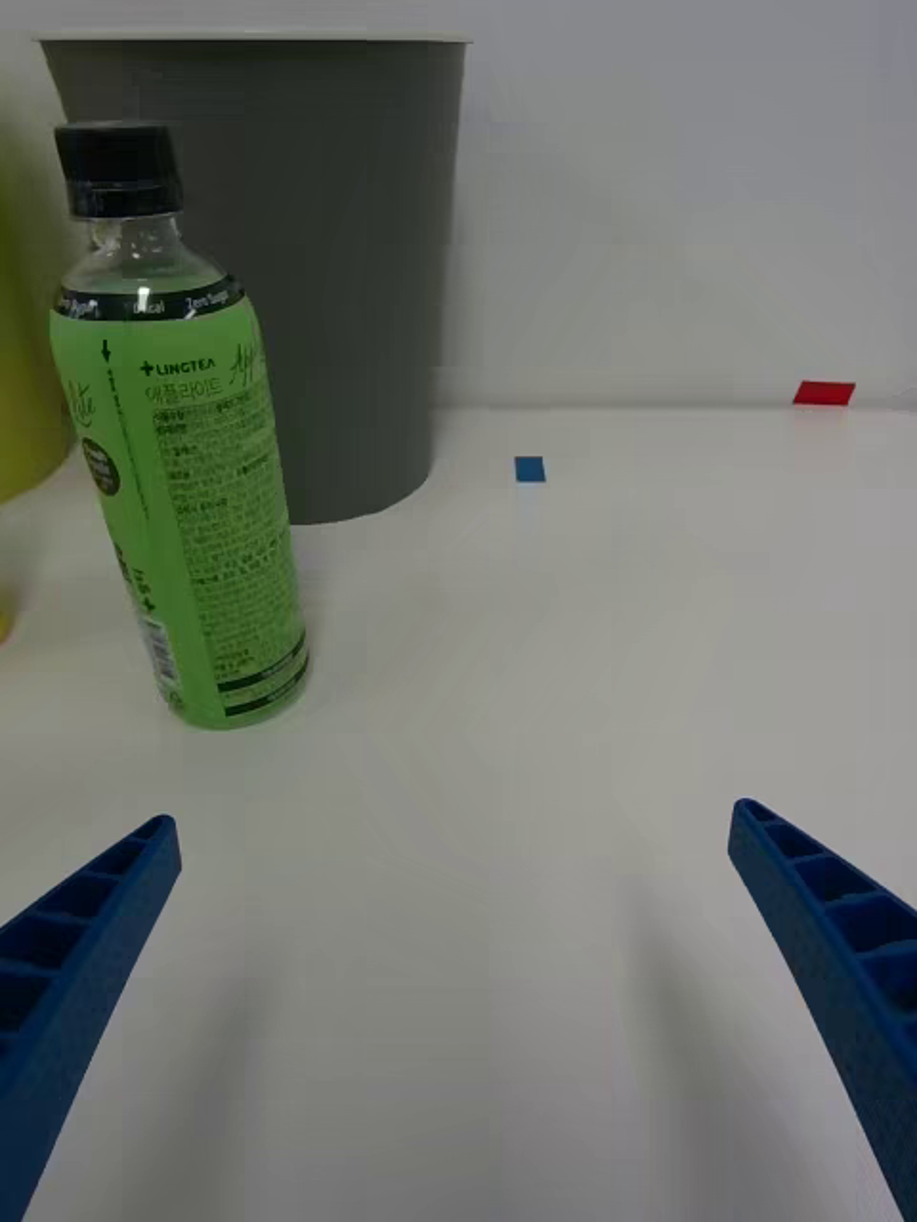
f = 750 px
Query: What width must the gripper clear to close on the green-labelled bottle @ 176,430 (centimetres)? Digits only.
Result: 6.2
Query: What is the maximum extent of the green-labelled bottle @ 176,430 (centimetres)? Digits only.
Result: 20.5
Query: Could you estimate how far the green-labelled bottle @ 176,430 is from the camera (centimetres)? Digits only.
Result: 22.8
